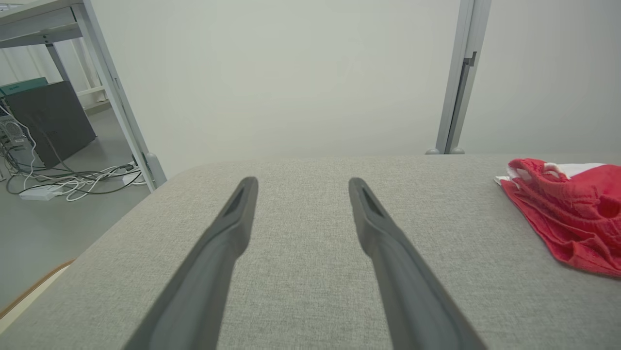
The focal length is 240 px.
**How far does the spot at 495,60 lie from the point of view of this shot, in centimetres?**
around 57.8 centimetres

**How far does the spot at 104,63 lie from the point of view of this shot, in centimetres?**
around 74.1 centimetres

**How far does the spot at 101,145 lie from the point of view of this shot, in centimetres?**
around 171.4 centimetres

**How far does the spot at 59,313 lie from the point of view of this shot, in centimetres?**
around 21.3 centimetres

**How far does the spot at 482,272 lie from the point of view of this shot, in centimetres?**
around 20.4 centimetres

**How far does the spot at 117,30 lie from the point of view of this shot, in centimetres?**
around 66.3 centimetres

